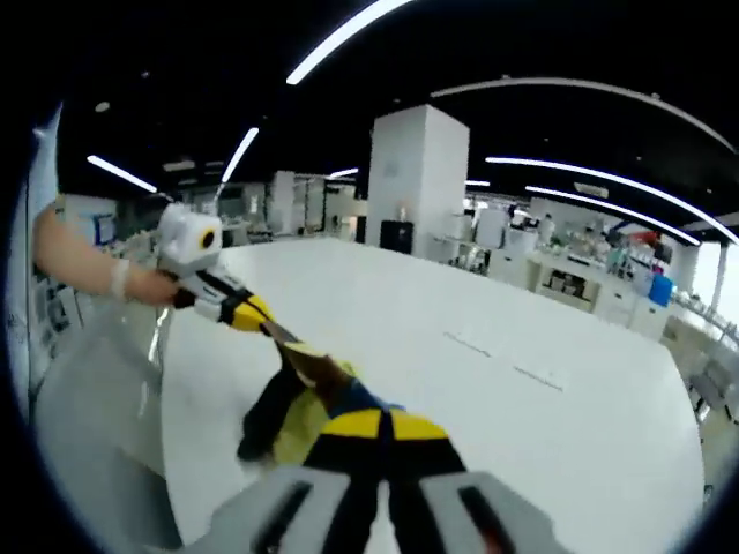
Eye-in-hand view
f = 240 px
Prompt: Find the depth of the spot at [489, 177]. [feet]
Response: about 19.0 feet

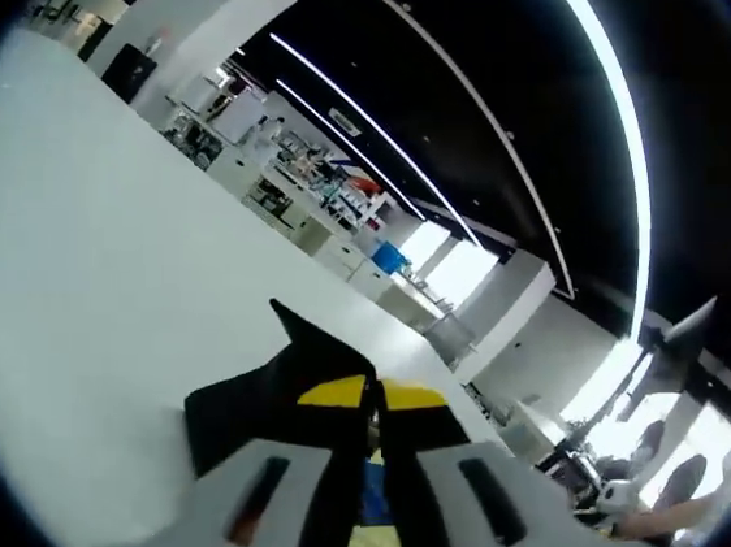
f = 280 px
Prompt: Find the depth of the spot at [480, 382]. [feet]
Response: about 15.5 feet

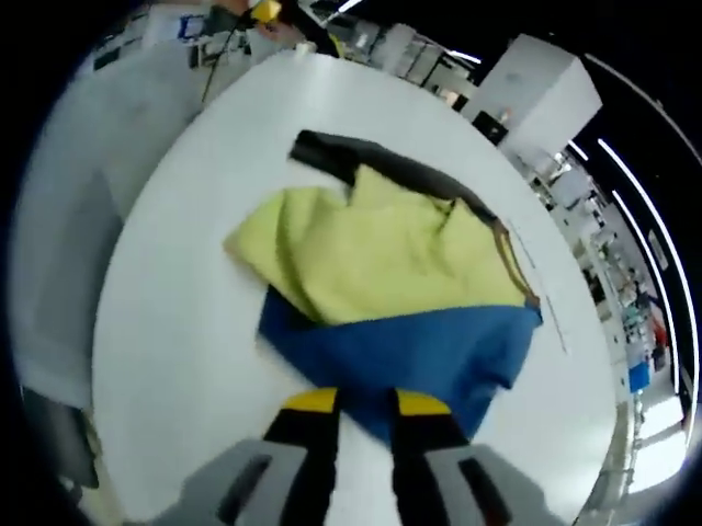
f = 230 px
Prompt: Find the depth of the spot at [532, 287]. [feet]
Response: about 1.0 feet

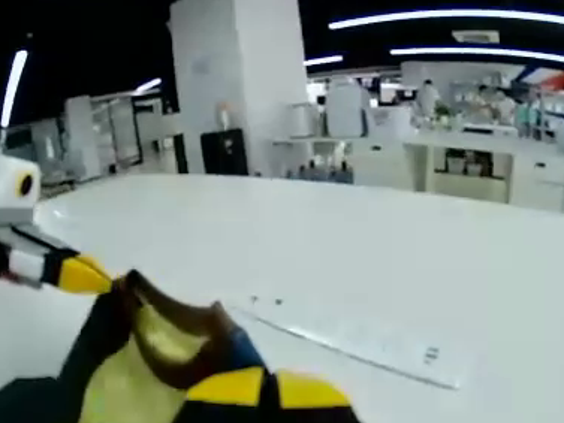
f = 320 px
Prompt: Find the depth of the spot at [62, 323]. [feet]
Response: about 1.2 feet

